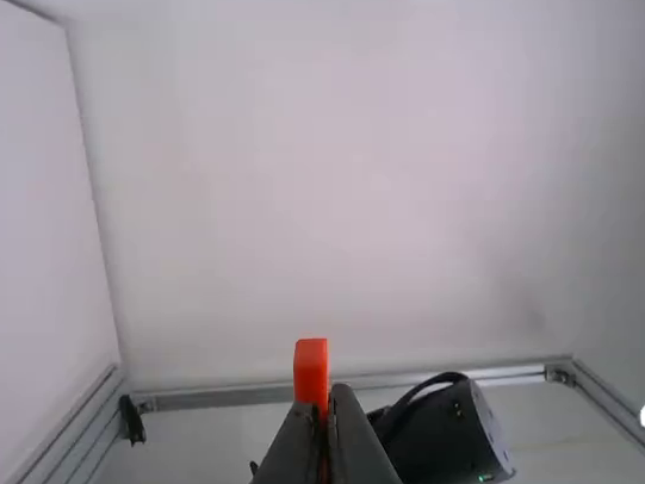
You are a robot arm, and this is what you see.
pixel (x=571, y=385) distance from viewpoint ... 100 centimeters.
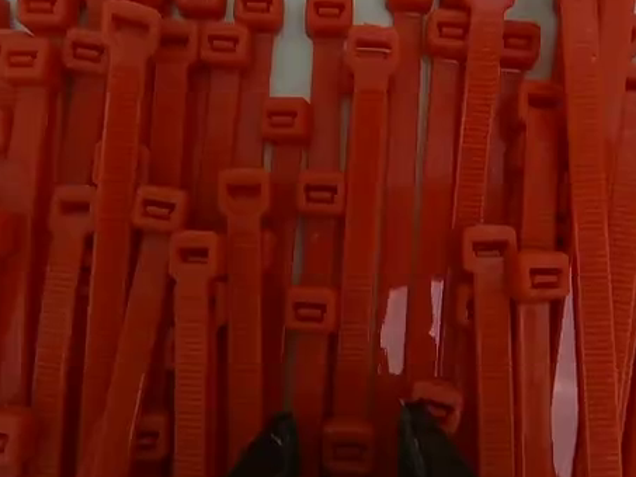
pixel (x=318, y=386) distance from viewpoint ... 10 centimeters.
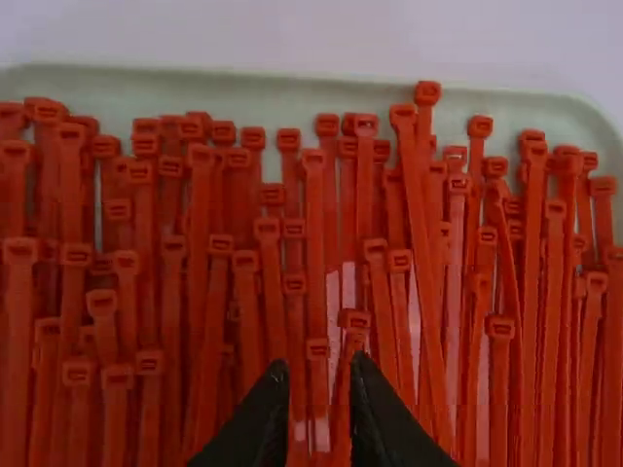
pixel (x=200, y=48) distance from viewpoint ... 15 centimeters.
